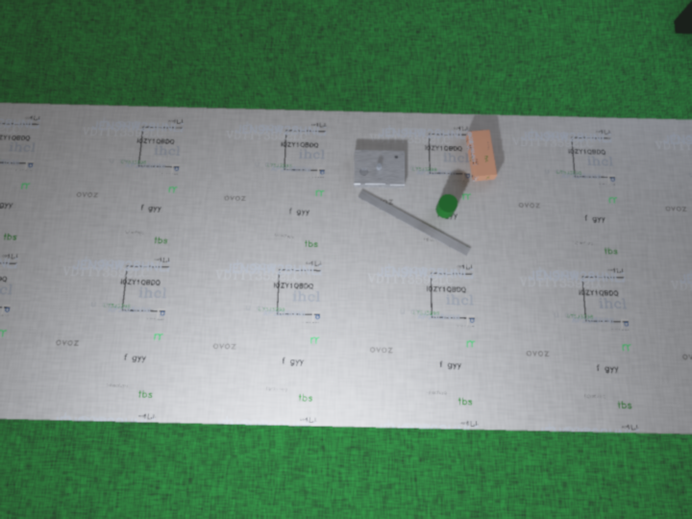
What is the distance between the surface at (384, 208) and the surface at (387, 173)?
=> 0.06 meters
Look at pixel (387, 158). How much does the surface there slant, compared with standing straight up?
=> 90 degrees
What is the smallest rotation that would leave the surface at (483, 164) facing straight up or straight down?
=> 0 degrees
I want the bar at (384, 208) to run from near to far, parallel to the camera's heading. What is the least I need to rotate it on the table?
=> 63 degrees
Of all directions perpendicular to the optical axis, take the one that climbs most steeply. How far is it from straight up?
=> 76 degrees
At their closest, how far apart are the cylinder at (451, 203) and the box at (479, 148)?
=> 0.05 meters
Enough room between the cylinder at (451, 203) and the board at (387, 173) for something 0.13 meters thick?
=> no
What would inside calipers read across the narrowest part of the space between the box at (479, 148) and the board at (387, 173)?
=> 0.11 meters
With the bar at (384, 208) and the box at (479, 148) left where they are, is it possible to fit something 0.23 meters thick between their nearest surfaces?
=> no
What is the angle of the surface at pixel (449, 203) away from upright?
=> 90 degrees
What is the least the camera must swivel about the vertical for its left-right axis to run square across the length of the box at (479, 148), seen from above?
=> 8 degrees
